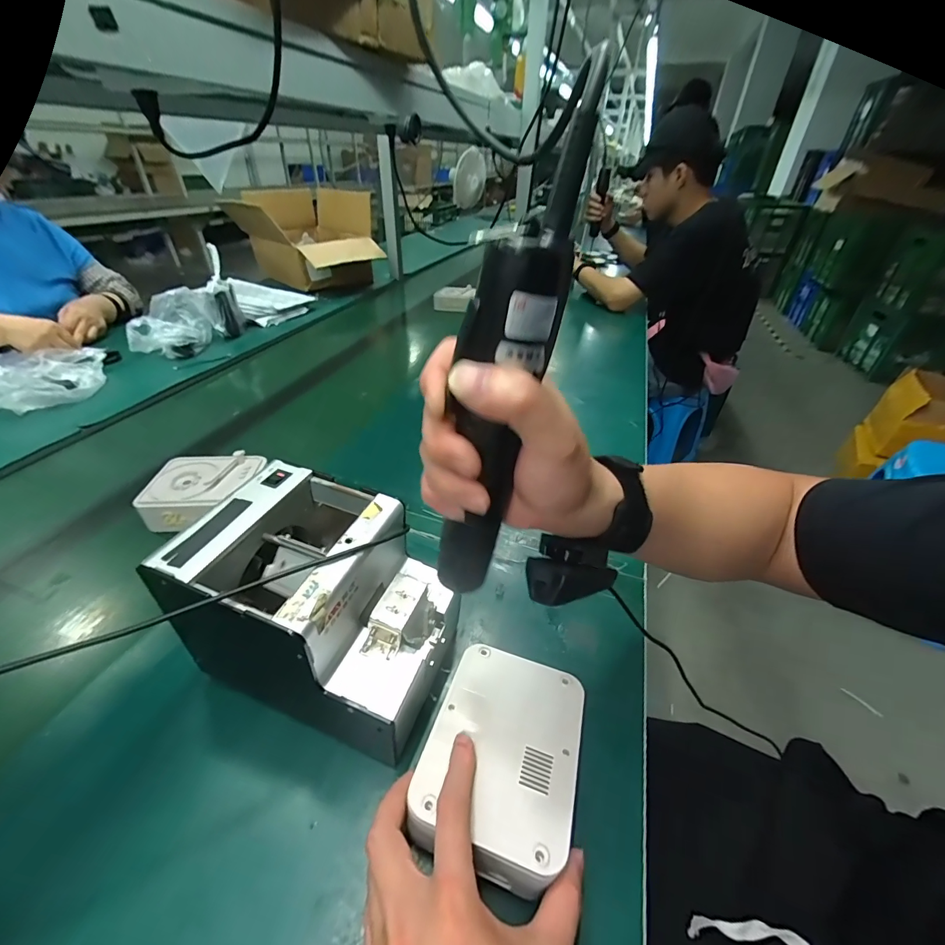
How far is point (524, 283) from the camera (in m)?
0.18
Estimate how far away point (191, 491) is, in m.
0.49
